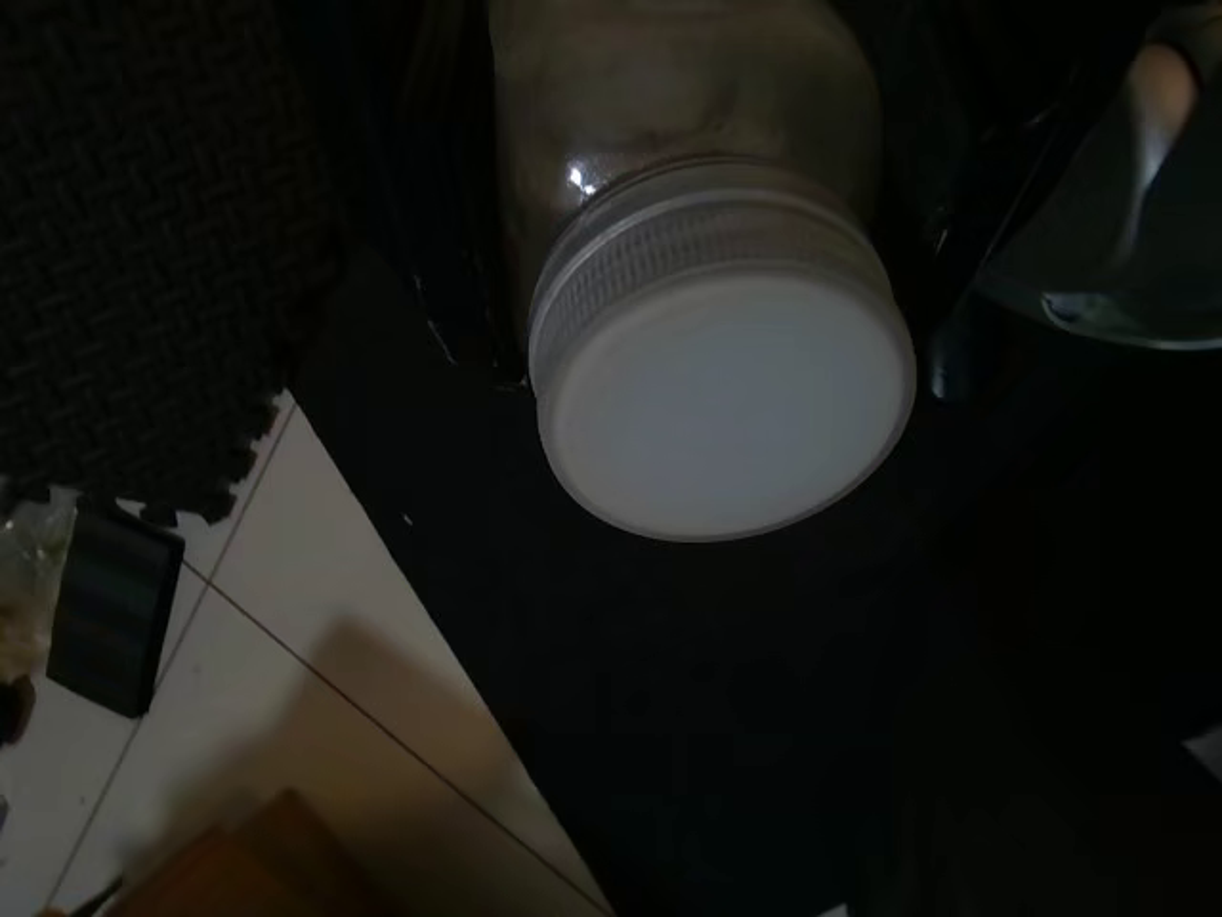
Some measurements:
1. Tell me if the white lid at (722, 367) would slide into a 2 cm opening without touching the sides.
nope
